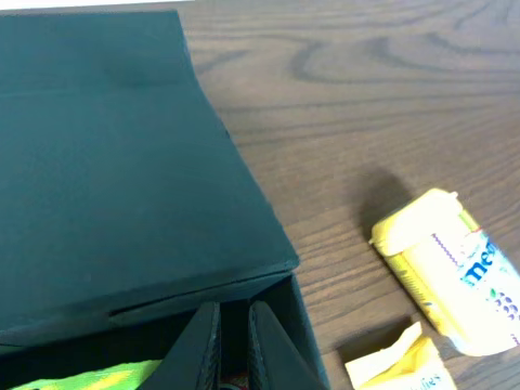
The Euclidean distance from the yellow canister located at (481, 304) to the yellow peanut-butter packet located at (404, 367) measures 5.5 cm.
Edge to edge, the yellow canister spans 5.6 cm.
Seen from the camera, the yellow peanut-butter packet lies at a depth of 20.2 cm.
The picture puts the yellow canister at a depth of 19.0 cm.
